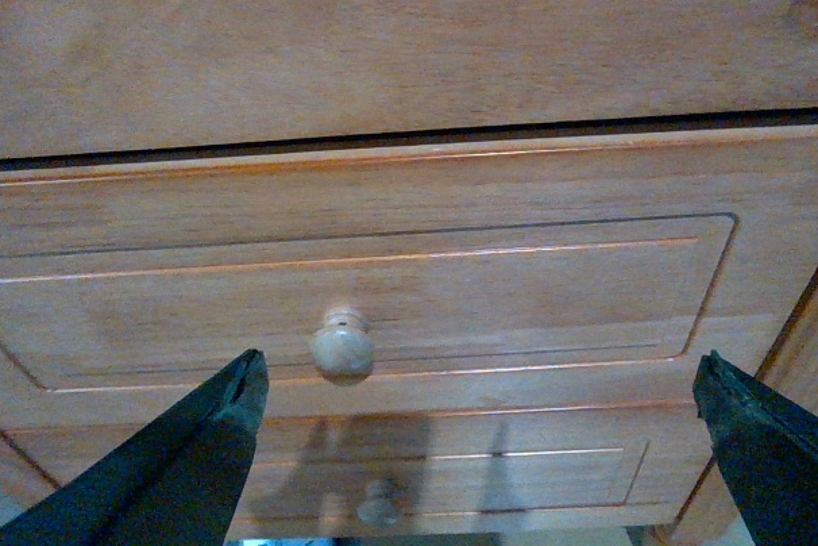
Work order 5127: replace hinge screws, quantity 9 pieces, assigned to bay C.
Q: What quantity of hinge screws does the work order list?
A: 9 pieces
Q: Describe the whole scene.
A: The camera looks at the front of a light brown wooden piece of furniture with drawers that have grooved rectangular outlines and round knobs. Two dark gripper fingers reach in from the lower left and lower right, and shadows fall across the lower part of the furniture.
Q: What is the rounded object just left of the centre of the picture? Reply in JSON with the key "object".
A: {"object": "knob"}
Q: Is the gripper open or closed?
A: It is open.
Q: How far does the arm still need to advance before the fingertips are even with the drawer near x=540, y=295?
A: Around 9.0 cm.
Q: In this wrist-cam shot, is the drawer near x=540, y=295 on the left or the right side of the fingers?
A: Right.
